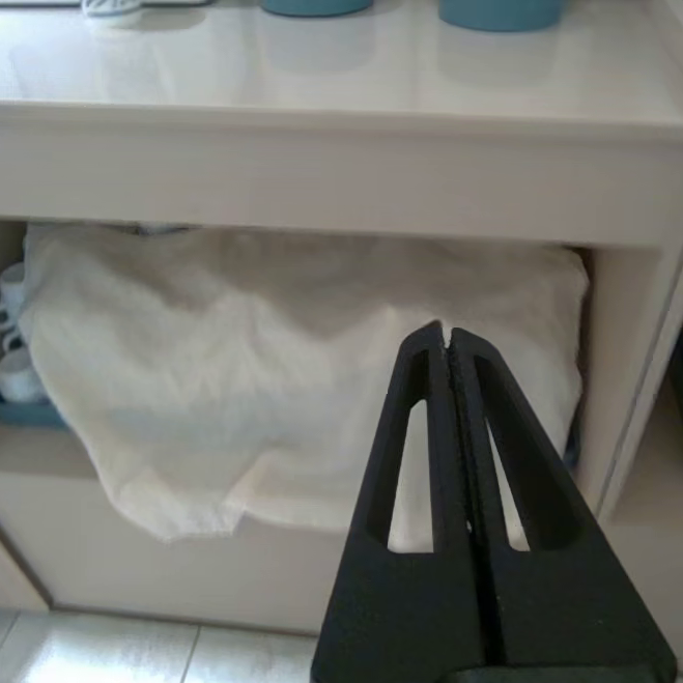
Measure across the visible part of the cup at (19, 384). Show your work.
Physical size ≈ 7.2 cm
Endpoints: (7, 353), (27, 403)
Apparent size = √((27 − 7)² + (403 − 353)²) = 54 px
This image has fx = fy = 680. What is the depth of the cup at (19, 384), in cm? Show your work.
Depth = focal length × physical size ÷ apparent size = 680 × 7.2 ÷ 54 = 90.7 cm
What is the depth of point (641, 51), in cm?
58.3
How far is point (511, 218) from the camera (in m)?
0.54
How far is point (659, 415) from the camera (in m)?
0.94
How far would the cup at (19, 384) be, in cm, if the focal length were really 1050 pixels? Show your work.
Depth = focal length × physical size ÷ apparent size = 1050 × 7.2 ÷ 54 = 140.0 cm
